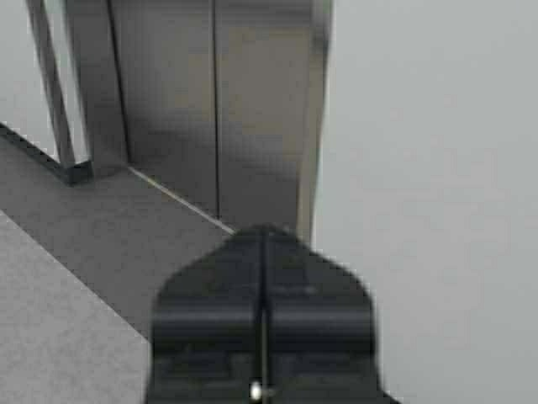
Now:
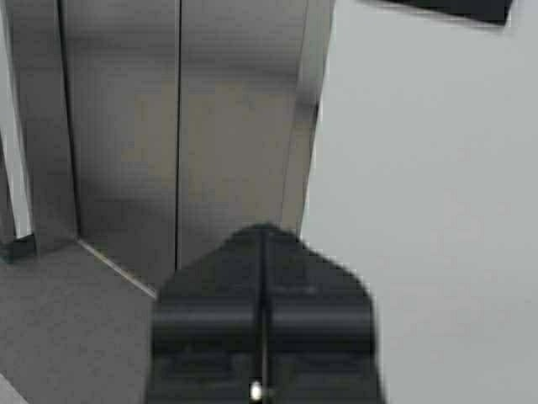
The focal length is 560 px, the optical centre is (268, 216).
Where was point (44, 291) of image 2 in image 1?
[101, 209]
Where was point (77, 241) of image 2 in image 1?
[128, 168]
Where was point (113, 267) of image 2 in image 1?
[160, 188]
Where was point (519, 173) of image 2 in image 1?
[502, 51]
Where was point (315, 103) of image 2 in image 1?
[333, 6]
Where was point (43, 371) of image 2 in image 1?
[105, 272]
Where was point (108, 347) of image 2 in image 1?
[160, 253]
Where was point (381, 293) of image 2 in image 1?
[392, 172]
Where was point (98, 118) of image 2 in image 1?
[144, 49]
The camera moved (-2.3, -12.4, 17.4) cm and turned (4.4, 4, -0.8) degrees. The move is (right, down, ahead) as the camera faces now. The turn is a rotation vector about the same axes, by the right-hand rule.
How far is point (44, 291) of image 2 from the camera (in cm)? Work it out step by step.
Match in image 1: (101, 209)
Lens distortion: small
Corrected for the turn = (101, 209) rotated by (-4.4, -4, 0.8) degrees = (57, 250)
Disparity in y = 250 - 291 = -41 px
Pixels from centre = 250 - 216 = 34 px
Depth = (focal length × move down - pixels from centre × move ahead) / disparity = (560 × (-12.4) - 34 × 17.4) / (-41) = (-6944 - 591.6) / (-41) = -7535.6 / (-41) = 183.8 cm
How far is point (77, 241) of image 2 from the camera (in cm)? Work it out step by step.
Match in image 1: (128, 168)
Lens distortion: small
Corrected for the turn = (128, 168) rotated by (-4.4, -4, 0.8) degrees = (87, 208)
Disparity in y = 208 - 241 = -33 px
Pixels from centre = 208 - 216 = -8 px
Depth = (focal length × move down - pixels from centre × move ahead) / disparity = (560 × (-12.4) - (-8) × 17.4) / (-33) = (-6944 - (-139.2)) / (-33) = -6804.8 / (-33) = 206.2 cm
